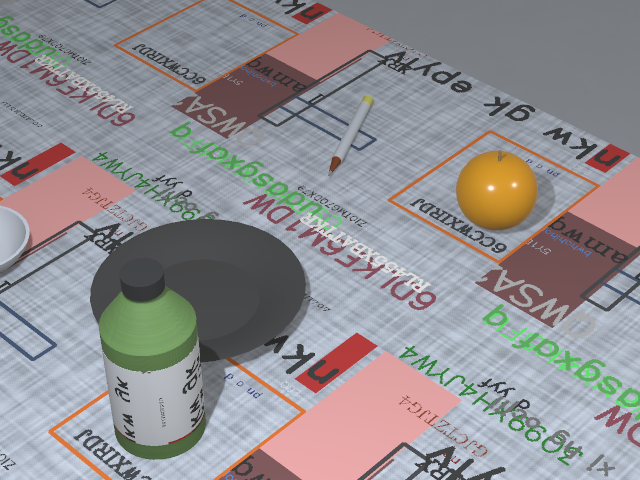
line length the bottle near (152, 365) to the plate near (217, 279): 21.4 centimeters
point-to-point distance the spot at (125, 314)–the spot at (435, 474): 25.0 centimeters
the bottle near (152, 365) z distance from camera: 97.1 centimeters
the plate near (217, 279) z-depth: 117.7 centimeters
depth at the spot at (254, 264): 118.5 centimeters
